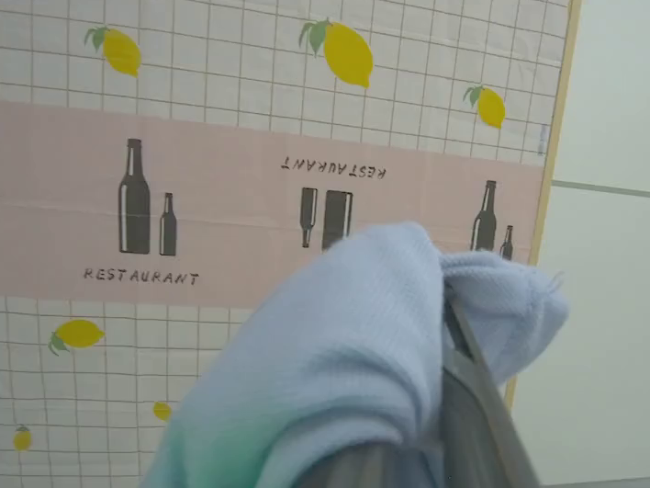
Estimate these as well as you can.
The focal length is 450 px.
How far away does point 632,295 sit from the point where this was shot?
around 41.1 in
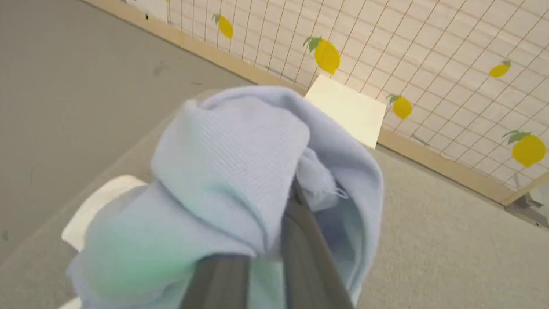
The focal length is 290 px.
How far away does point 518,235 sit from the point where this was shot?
around 13.3 in
